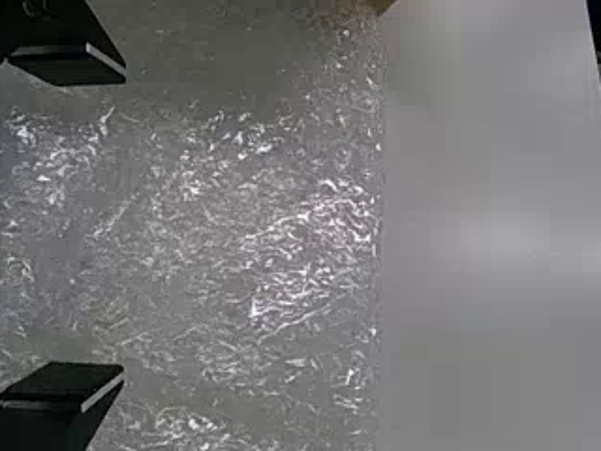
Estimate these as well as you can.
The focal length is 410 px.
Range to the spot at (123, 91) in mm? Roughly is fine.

175 millimeters.

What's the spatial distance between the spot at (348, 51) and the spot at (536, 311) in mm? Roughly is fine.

221 millimeters.

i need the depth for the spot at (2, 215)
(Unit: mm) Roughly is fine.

146 millimeters.

